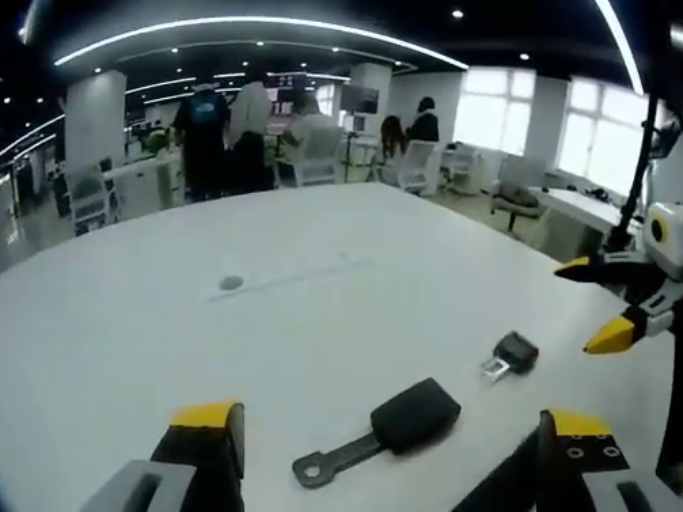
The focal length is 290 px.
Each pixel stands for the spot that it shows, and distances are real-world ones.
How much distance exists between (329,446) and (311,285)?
269 mm

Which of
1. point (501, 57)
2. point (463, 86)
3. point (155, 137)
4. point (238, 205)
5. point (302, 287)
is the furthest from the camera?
point (463, 86)

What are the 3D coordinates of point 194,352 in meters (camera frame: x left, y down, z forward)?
(0.184, 0.113, 0.309)

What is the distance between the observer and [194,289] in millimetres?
430

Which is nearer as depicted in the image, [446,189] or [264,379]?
[264,379]

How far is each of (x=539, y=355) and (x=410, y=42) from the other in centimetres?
562.0

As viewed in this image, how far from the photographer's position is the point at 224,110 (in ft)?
7.323

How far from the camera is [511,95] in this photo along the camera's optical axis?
389.4cm

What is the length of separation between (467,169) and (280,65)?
4796 mm

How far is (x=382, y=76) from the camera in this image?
572.5cm

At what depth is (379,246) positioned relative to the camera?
1.965 feet

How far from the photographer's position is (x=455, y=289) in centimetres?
45.5

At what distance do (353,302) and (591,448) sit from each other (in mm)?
375

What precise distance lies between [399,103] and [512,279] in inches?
271.32

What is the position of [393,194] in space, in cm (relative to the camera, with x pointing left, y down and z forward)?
(-18.5, -22.5, 103.0)

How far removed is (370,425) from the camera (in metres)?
0.234

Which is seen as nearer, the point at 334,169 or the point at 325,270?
the point at 325,270

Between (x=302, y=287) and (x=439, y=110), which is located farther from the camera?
(x=439, y=110)

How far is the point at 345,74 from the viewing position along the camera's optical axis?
5.961 meters

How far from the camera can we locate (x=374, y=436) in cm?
21.8

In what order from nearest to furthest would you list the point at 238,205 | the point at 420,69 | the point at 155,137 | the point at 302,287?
1. the point at 302,287
2. the point at 238,205
3. the point at 155,137
4. the point at 420,69

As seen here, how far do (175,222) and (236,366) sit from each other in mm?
605

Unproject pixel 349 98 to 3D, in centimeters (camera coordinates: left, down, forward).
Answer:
(-4.8, -235.6, 386.8)
